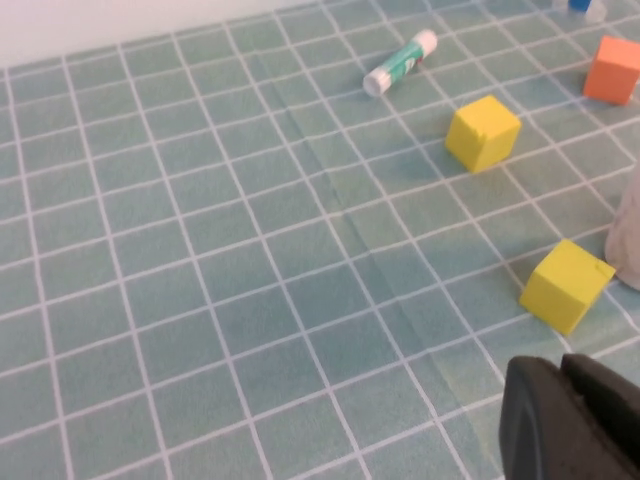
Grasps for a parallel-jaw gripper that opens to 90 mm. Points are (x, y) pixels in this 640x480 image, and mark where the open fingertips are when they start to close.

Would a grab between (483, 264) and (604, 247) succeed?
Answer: No

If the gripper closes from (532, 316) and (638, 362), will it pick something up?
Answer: No

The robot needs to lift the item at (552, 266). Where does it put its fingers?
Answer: [[520, 259], [604, 336]]

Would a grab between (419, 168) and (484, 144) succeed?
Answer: No

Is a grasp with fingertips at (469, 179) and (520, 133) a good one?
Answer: Yes

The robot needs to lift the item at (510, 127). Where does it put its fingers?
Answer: [[432, 144], [524, 140]]

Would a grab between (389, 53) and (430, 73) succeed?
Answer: Yes

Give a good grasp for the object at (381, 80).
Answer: [[372, 62], [423, 83]]

